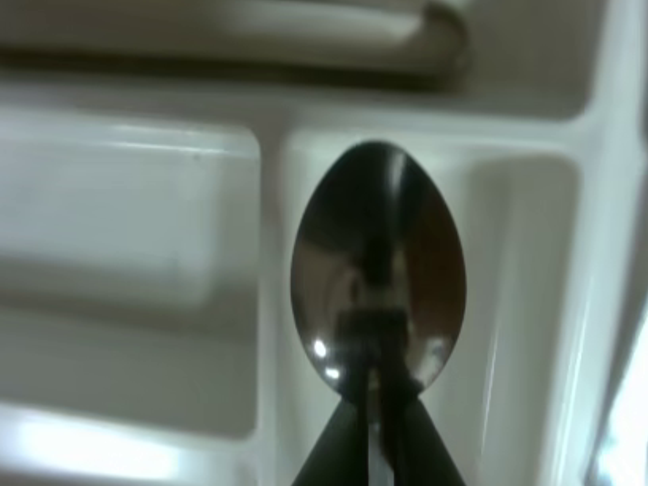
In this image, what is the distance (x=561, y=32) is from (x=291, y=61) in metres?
0.090

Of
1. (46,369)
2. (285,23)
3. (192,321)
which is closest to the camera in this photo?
(285,23)

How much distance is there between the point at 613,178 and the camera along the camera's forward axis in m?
0.161

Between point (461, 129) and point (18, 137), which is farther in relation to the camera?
point (18, 137)

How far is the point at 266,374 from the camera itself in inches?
8.26

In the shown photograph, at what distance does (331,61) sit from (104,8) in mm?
88

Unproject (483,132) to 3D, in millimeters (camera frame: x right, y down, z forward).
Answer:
(54, -37, 168)

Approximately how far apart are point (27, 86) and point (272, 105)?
3.94 inches

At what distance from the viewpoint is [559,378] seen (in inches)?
7.11

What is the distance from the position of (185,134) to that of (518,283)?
0.437 ft

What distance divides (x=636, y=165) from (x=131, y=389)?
8.53 inches

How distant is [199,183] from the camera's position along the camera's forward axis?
0.200 metres

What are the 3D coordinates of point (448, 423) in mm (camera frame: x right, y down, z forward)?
(48, 69, 196)

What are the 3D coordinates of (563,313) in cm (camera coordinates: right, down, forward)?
(8.5, 2.5, 17.5)

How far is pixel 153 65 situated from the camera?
0.635ft

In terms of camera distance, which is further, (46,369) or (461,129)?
(46,369)

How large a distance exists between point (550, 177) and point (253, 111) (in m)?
0.106

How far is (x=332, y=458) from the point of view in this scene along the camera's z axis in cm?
6.9

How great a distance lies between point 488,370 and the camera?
18.7cm

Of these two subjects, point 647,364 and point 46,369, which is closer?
point 647,364

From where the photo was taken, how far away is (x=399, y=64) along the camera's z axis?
0.170 m

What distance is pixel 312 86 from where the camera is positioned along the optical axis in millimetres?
180

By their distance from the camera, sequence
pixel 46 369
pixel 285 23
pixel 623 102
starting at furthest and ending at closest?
pixel 46 369, pixel 285 23, pixel 623 102
